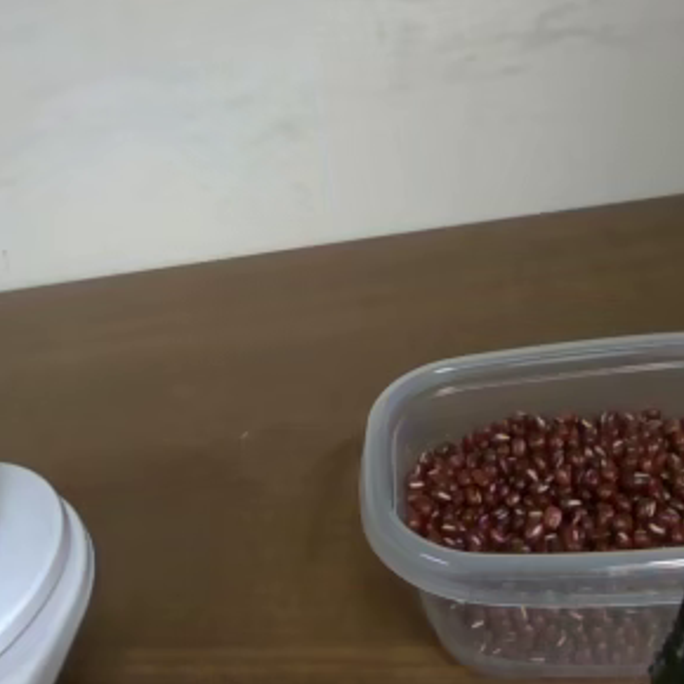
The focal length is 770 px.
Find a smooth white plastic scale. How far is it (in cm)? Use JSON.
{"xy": [17, 614], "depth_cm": 28.5}
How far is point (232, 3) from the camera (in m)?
0.54
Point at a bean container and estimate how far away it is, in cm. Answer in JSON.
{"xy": [541, 614], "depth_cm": 23.0}
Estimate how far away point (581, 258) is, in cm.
52.5
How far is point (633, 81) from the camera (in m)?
0.55
